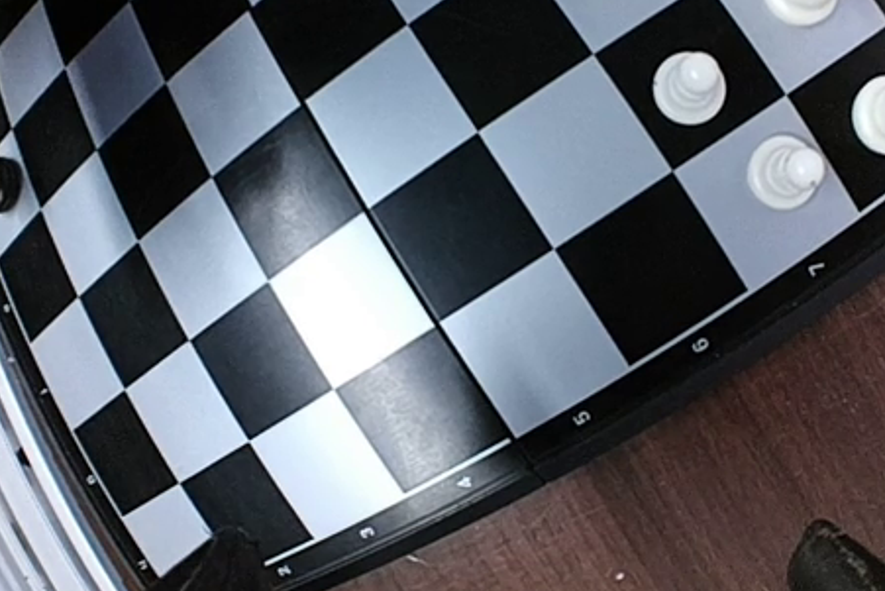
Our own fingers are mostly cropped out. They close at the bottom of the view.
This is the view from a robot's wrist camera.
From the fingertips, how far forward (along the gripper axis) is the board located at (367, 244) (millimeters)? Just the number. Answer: 76
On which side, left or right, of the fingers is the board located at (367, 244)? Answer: left
